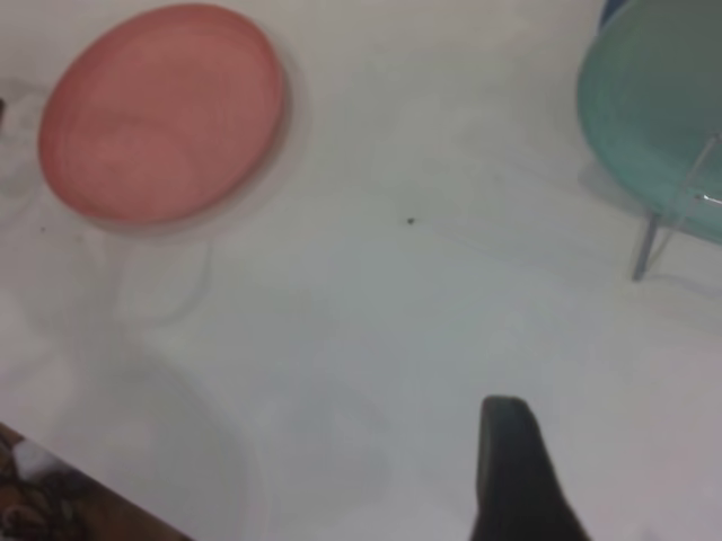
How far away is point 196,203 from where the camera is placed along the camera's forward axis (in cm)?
51.9

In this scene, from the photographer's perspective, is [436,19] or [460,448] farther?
[436,19]

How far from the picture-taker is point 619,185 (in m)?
0.451

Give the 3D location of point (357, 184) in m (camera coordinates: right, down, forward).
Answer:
(0.001, -0.068, 0.505)

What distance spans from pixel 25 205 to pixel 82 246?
7.8 centimetres

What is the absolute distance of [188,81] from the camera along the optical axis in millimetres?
585

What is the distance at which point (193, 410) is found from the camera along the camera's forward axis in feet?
1.513

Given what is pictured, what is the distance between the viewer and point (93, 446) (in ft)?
1.539

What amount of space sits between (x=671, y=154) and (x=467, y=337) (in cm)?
16.4

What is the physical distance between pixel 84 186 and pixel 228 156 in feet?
0.408

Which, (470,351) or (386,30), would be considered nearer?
(470,351)

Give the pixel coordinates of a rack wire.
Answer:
(678, 214)

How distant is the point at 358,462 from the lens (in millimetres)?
418

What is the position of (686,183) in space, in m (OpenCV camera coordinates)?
(0.198, -0.056, 0.415)

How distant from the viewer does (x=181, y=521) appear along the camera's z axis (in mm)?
431

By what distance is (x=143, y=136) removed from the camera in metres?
0.571

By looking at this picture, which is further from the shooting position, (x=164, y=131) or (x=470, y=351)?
(x=164, y=131)

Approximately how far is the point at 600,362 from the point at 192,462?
0.262m

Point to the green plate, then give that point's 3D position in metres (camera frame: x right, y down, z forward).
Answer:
[660, 102], at (0.176, -0.100, 0.398)
